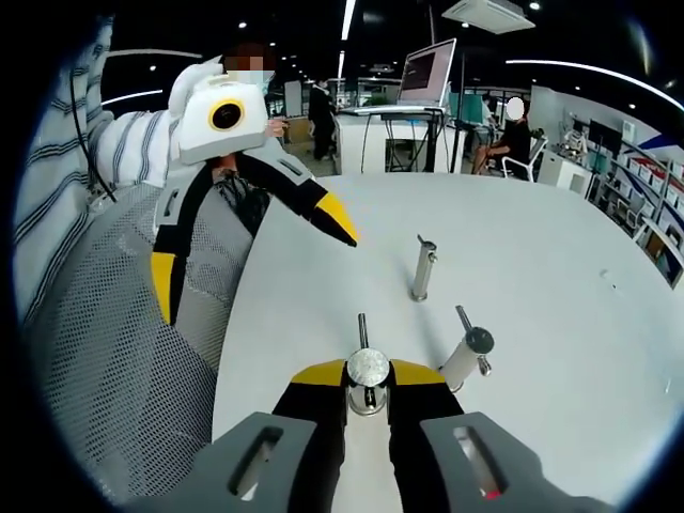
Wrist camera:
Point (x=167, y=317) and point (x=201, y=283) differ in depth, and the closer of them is point (x=167, y=317).
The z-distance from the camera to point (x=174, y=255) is 4.4 in.
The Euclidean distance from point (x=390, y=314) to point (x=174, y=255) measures 7.3 in.
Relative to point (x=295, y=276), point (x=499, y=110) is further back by 122.0 in.
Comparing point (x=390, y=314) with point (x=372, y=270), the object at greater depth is point (x=372, y=270).
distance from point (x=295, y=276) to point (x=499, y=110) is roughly 217.3 in
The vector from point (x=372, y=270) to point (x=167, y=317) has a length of 8.1 in.
